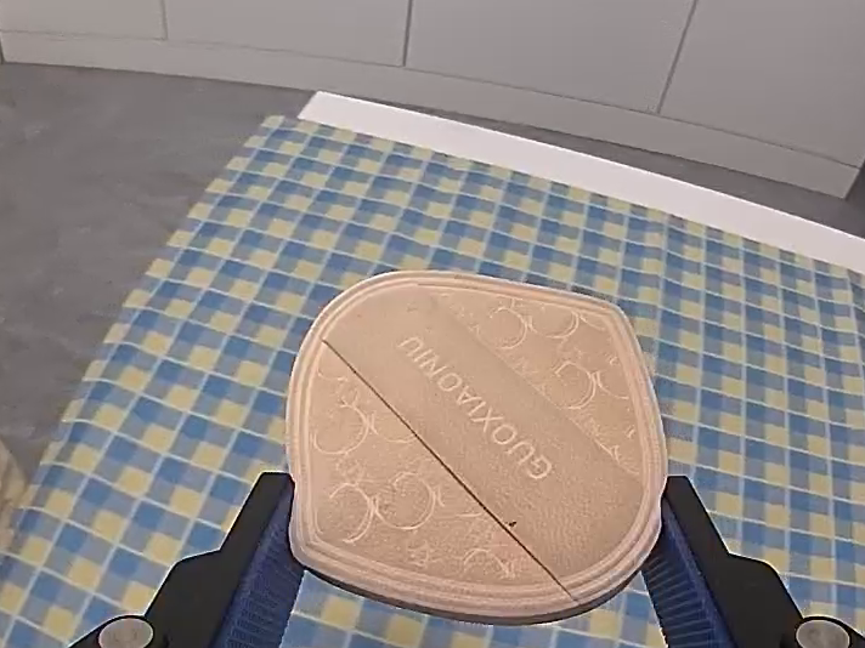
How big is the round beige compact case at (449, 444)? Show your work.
True span: about 6.2 cm
Edges: (286, 425), (665, 470)
Apparent span = sqrt((665 - 286)^2 + (470 - 425)^2) = 382 px
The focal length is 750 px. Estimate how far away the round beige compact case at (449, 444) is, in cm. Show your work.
Depth = focal length * true span / apparent span = 750 * 6.2 / 382 = 12.2 cm
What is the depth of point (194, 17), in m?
1.249
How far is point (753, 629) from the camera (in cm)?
8.0
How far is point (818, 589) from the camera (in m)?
0.341
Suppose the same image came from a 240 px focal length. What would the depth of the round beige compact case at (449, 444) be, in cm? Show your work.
Depth = focal length * true span / apparent span = 240 * 6.2 / 382 = 3.9 cm
